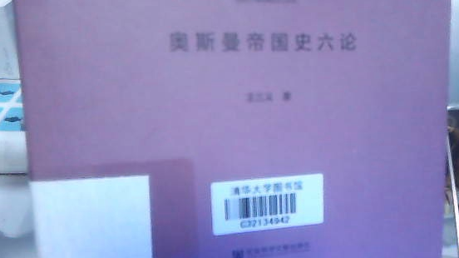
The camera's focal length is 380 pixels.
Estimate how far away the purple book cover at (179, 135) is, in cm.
13.3
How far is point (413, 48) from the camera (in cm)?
13.9
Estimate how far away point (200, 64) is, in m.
0.121
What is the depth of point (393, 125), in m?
0.141
